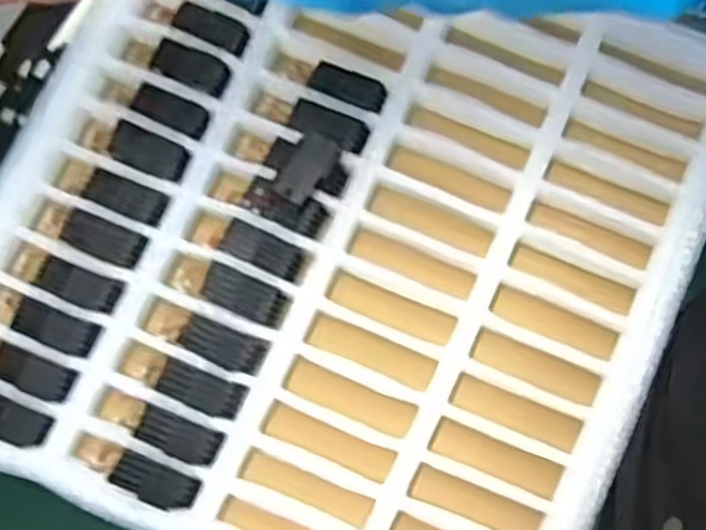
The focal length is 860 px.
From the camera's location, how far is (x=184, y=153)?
0.461 metres

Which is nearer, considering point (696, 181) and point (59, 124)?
point (696, 181)

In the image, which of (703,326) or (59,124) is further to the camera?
(59,124)

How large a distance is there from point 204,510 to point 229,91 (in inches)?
8.53

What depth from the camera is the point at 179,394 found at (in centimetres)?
42.4

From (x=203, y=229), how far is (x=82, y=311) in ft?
0.237

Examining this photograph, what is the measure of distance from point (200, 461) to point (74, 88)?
0.680 ft

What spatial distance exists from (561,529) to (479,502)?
44mm

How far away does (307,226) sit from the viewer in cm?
44.4

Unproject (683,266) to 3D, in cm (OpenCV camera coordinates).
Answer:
(16.5, 0.1, 41.6)

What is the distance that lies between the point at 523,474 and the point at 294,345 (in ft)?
0.434

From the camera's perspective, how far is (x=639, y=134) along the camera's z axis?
448 mm

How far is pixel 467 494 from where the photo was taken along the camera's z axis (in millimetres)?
414

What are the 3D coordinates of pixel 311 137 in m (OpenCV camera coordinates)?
(-0.019, -0.063, 0.447)

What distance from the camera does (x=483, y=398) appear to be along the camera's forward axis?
0.424 m

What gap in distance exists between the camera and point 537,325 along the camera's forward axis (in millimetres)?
439

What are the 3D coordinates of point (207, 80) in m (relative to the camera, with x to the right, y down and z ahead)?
(-0.075, -0.096, 0.476)

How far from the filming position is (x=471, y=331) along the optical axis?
1.386 ft

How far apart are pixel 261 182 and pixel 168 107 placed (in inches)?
2.55

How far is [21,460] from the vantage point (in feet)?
1.379
